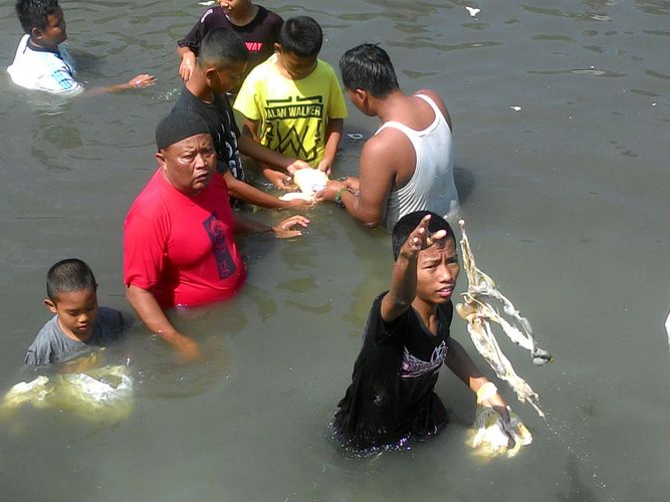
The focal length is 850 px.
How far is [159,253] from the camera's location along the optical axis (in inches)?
186

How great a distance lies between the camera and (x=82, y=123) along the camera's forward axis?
7.72 m

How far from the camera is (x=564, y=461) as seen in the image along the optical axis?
4.35 metres

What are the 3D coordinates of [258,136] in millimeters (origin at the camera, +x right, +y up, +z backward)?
(-579, 873, -6482)

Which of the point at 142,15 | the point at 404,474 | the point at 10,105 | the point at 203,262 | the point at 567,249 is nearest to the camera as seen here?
the point at 404,474

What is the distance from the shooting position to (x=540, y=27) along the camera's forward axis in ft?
31.0

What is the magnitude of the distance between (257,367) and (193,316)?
563 mm

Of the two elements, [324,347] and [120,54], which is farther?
[120,54]

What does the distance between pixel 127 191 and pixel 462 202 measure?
8.56 ft

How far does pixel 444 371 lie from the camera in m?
4.90

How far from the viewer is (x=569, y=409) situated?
15.2 feet

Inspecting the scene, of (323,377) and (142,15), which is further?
(142,15)

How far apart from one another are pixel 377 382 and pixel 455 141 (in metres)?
4.00

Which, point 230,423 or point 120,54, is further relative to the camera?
point 120,54

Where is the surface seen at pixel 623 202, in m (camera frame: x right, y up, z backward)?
(2.18, 0.37, -6.43)

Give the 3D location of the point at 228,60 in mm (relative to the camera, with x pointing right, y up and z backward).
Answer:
(-648, 1158, -5197)

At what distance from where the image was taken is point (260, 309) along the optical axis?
17.7 ft

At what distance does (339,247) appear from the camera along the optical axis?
6.00 m

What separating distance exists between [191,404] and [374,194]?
175 centimetres

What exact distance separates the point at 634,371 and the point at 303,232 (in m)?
2.44

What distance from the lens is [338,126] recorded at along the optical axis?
6.63 metres

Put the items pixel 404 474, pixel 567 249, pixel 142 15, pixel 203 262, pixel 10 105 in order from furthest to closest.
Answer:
pixel 142 15 > pixel 10 105 > pixel 567 249 > pixel 203 262 > pixel 404 474

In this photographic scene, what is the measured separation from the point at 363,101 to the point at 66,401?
8.28ft
